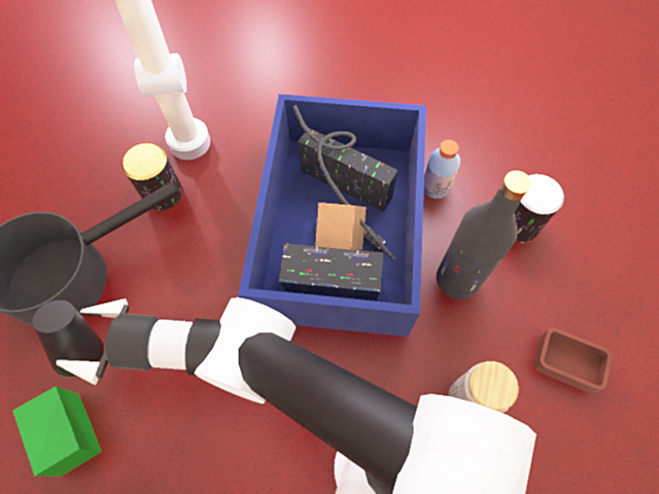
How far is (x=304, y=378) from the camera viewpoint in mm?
508

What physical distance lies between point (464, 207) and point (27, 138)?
0.87m

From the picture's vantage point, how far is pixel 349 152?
0.84 meters

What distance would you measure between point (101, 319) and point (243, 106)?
0.50 meters

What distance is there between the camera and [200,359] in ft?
1.99

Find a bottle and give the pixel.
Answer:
(482, 240)

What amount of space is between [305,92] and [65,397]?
2.329 ft

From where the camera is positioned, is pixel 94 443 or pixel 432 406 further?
pixel 94 443

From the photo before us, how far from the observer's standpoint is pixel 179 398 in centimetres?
75.6

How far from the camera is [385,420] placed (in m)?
0.43

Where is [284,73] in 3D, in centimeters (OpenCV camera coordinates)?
(-9.6, -37.1, 104.5)

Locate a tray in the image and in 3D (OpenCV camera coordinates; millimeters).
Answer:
(573,360), at (386, 180, 774)

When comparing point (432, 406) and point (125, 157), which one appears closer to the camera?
point (432, 406)

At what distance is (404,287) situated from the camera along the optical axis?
0.81 m

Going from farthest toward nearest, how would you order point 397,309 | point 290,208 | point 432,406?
point 290,208 → point 397,309 → point 432,406

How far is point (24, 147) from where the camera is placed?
3.167 ft

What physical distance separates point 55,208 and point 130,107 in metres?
0.26

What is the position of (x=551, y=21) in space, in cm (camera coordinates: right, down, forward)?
(50.4, -51.3, 110.9)

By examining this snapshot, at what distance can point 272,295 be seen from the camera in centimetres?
70.1
